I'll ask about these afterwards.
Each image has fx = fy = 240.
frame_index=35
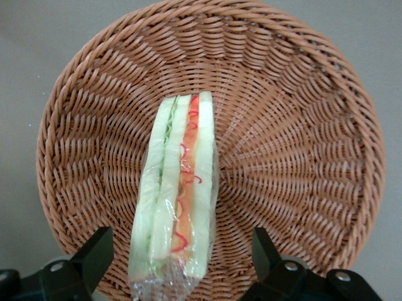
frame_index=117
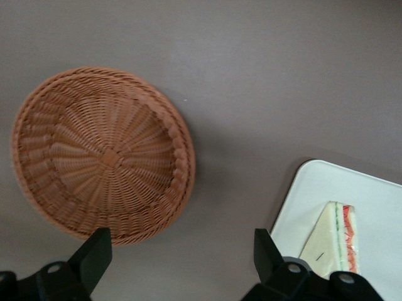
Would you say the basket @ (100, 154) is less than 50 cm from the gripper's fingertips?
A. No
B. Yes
B.
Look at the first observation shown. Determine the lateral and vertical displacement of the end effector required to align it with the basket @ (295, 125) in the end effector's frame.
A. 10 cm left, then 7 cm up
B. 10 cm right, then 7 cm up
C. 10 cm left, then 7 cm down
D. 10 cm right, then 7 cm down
B.
